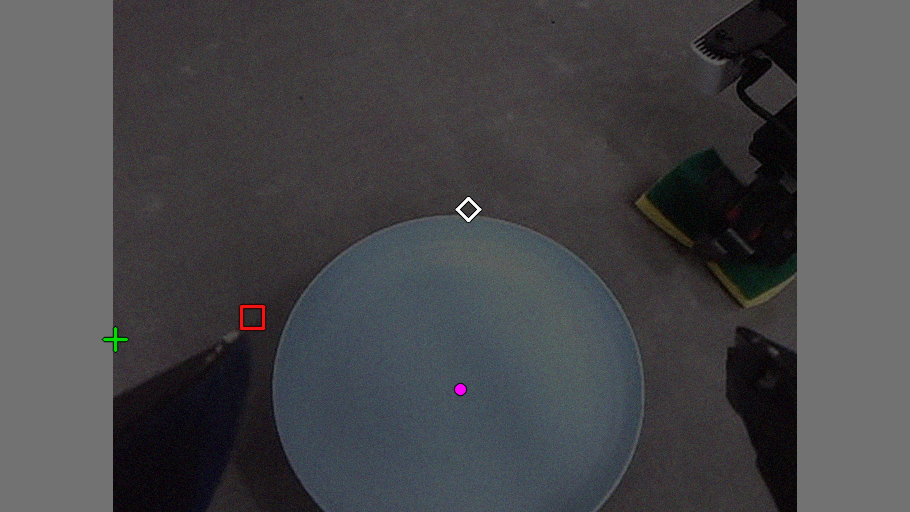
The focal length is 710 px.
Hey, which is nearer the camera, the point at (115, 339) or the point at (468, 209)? point at (115, 339)
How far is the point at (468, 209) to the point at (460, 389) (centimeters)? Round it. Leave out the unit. 13
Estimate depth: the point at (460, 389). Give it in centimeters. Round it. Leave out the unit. 40
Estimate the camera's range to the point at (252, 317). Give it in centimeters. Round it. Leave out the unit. 43
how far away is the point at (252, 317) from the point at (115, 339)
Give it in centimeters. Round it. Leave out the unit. 7
